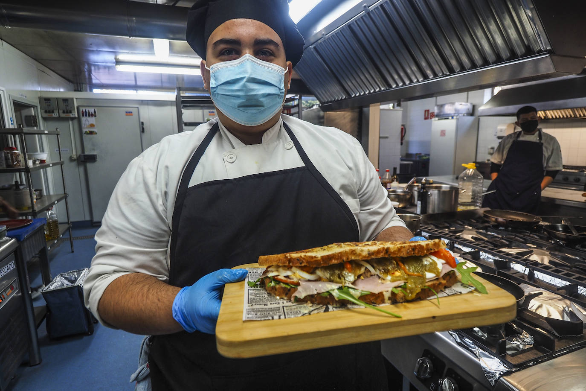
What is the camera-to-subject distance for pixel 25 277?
9.20 feet

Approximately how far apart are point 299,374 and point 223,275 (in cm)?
50

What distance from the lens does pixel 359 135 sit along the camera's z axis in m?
5.12

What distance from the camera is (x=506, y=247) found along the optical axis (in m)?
2.20

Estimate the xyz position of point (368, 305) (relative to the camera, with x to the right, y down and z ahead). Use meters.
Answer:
(0.25, 0.36, 1.04)

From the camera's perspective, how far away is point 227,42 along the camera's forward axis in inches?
52.7

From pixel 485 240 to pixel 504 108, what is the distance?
3226mm

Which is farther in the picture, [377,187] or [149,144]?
[149,144]

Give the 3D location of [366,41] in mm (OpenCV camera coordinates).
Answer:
(652, -1367, 2797)

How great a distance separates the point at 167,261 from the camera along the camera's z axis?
1246mm

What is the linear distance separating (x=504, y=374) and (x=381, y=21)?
8.07 ft

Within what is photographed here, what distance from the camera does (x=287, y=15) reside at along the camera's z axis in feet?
4.97

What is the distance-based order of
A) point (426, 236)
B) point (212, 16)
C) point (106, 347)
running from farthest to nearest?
point (106, 347) → point (426, 236) → point (212, 16)

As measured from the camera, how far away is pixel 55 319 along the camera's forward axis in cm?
317

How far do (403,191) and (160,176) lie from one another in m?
2.82

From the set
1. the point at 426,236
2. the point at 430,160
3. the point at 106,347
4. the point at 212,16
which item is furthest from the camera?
the point at 430,160

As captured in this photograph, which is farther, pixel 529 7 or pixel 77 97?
pixel 77 97

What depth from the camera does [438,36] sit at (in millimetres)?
2234

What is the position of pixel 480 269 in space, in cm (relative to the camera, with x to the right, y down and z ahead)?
(101, 40, 169)

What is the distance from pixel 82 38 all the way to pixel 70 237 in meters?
3.46

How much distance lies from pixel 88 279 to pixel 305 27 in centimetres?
297

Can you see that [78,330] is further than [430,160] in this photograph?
No

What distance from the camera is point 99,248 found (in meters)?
1.14
